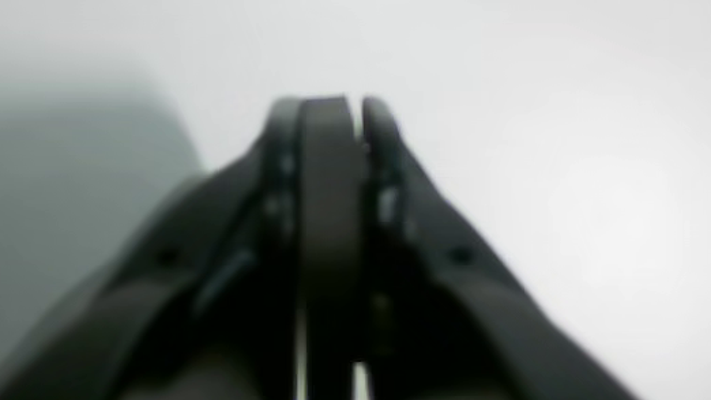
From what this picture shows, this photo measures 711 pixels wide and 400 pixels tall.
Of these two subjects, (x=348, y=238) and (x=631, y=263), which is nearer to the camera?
(x=348, y=238)

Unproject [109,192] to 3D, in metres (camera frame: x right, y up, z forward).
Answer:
(-0.049, 0.002, 0.144)

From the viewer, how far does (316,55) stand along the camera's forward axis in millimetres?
150

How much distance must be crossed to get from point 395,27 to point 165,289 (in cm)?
9.1

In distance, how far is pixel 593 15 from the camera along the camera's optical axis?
0.531 ft

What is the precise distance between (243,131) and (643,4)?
93 millimetres

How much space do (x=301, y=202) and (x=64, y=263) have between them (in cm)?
6.7

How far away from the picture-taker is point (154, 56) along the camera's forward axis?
0.473 feet

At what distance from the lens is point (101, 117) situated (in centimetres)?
14.3

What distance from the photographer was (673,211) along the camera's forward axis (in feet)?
0.555

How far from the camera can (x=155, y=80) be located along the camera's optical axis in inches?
5.69

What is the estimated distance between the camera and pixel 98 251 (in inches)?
5.68

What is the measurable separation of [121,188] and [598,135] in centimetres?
10.2

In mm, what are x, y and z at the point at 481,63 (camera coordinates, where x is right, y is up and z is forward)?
(27, 29, 157)

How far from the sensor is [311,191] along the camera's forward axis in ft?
0.328

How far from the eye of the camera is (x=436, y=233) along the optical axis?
9.2cm

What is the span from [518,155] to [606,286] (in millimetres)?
36

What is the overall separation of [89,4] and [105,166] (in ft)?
0.104

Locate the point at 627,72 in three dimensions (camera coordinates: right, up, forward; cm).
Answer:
(5.9, 2.8, 16.4)
